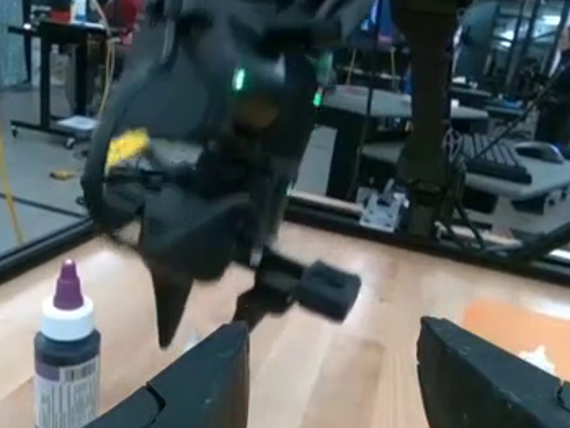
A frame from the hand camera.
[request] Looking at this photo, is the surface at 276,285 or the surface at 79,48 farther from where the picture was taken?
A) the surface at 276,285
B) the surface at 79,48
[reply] B)
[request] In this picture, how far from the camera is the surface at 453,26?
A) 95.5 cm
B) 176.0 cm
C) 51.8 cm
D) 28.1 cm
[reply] C)
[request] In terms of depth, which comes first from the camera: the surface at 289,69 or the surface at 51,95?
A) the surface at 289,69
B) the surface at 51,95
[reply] A)
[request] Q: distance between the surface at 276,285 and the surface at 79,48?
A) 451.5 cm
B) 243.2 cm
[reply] A)
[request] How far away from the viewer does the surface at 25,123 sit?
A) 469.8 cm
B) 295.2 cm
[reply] A)
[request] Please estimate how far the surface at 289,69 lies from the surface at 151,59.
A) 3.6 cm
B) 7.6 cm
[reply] B)
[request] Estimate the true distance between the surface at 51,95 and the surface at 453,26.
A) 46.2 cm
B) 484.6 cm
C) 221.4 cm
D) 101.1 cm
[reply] B)
